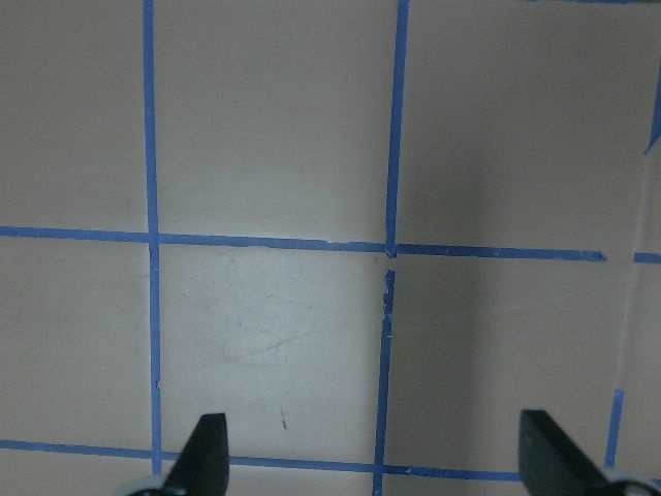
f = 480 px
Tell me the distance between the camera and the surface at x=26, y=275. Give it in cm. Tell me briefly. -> 49.6 cm from the camera.
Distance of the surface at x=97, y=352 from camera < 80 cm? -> Yes.
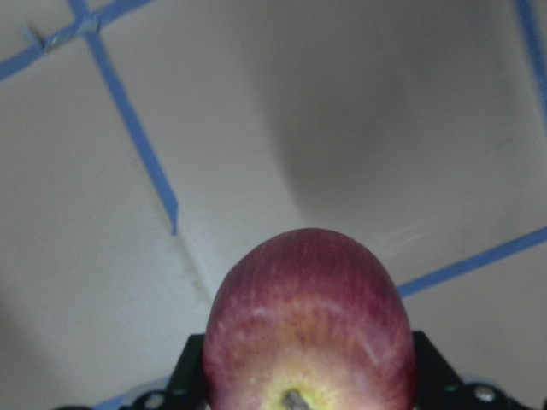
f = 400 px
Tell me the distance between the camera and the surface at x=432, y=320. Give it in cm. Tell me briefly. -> 27.8 cm from the camera.
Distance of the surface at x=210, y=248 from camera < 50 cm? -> Yes.
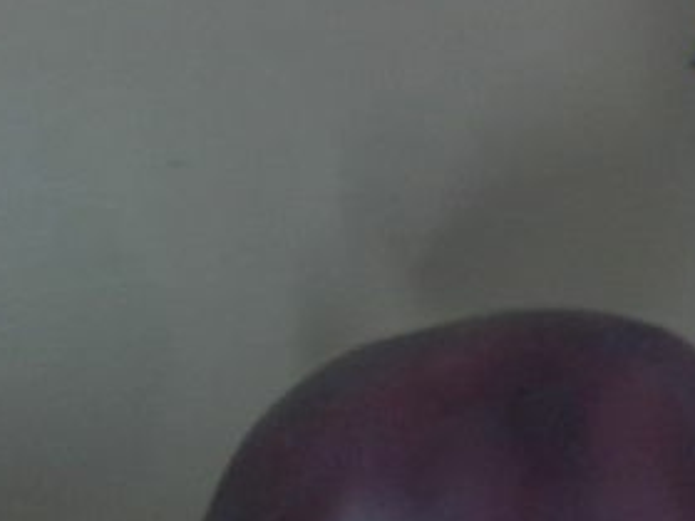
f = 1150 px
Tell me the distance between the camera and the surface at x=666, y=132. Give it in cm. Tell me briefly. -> 23.5 cm from the camera.
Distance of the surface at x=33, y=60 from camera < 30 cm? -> Yes.
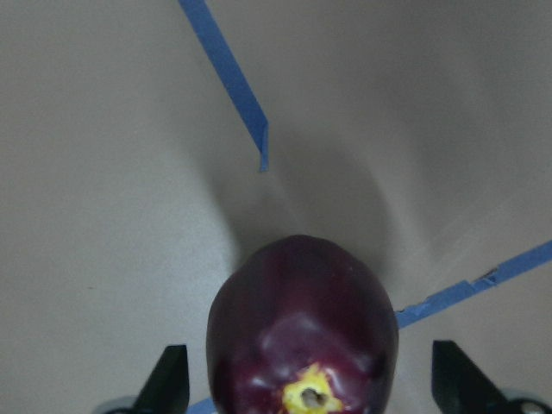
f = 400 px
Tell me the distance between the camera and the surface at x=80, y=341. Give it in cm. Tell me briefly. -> 21.2 cm from the camera.
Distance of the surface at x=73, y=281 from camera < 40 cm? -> Yes.
